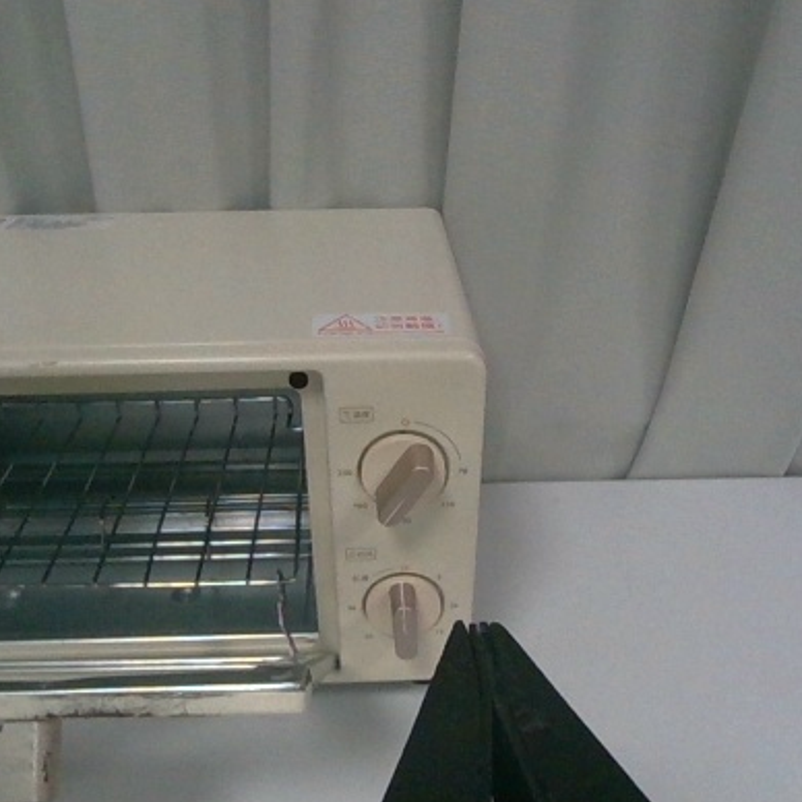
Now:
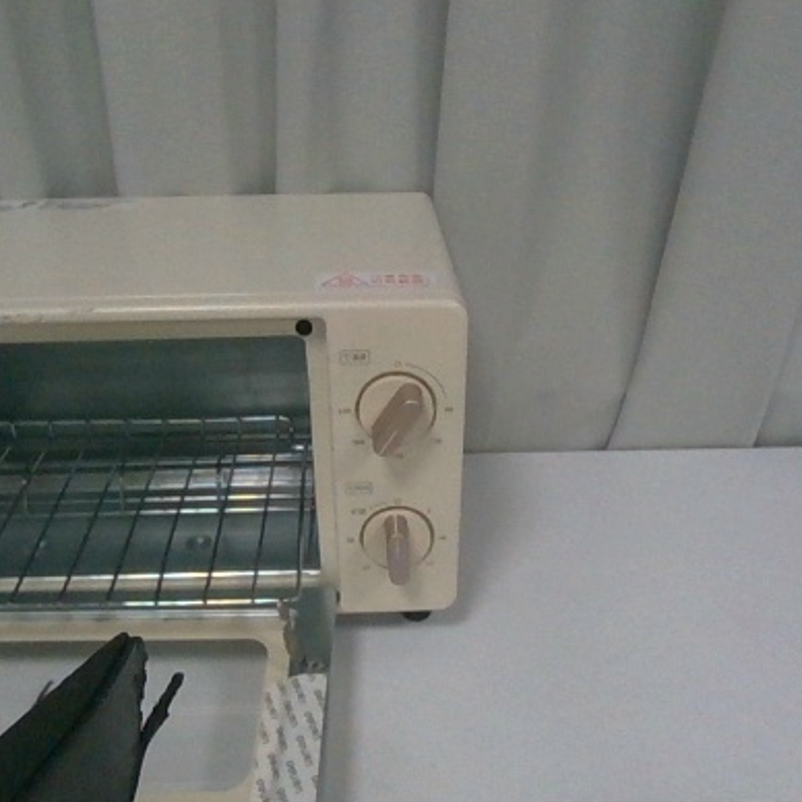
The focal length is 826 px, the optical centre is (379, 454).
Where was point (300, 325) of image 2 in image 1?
[294, 377]
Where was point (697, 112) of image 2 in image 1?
[737, 120]
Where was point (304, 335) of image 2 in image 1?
[299, 388]
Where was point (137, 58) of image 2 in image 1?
[115, 60]
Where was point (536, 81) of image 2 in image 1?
[559, 86]
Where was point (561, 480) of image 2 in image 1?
[578, 514]
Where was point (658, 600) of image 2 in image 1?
[686, 658]
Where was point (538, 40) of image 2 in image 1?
[562, 41]
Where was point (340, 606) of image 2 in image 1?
[339, 674]
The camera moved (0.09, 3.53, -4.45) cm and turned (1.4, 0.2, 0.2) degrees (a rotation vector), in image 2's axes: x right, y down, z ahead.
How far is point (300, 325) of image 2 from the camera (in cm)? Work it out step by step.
Match in image 1: (294, 377)
Lens distortion: small
Without the rotation = (294, 377) rotated by (-1.4, -0.2, -0.2) degrees = (291, 398)
Parallax in y = 398 - 325 = 73 px
Pixels from centre = 398 - 454 = -56 px
Depth = (focal length * move down - pixels from centre * move ahead) / parallax = (826 * 3.53 - (-56) * (-4.45)) / 73 = (2915.78 - 249.2) / 73 = 2666.58 / 73 = 36.5 cm
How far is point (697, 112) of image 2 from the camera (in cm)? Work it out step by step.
Match in image 1: (737, 120)
Lens distortion: small
Without the rotation = (737, 120) rotated by (-1.4, -0.2, -0.2) degrees = (729, 143)
Parallax in x = 729 - 697 = 32 px
Pixels from centre = 729 - 379 = 350 px
Depth = (focal length * move right - pixels from centre * move ahead) / parallax = (826 * 0.09 - 350 * (-4.45)) / 32 = (74.34 - (-1557.5)) / 32 = 1631.84 / 32 = 51.0 cm
